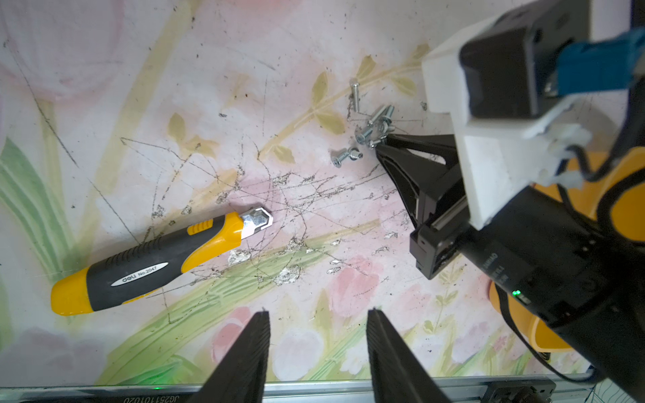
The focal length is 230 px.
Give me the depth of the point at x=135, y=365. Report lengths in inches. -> approx. 8.1 in
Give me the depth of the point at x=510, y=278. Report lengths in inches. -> approx. 5.0 in
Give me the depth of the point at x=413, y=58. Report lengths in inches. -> approx. 8.2 in
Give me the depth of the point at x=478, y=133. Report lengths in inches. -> approx. 3.9 in
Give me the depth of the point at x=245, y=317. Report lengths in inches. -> approx. 8.9 in
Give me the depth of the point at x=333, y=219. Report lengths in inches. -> approx. 8.9 in
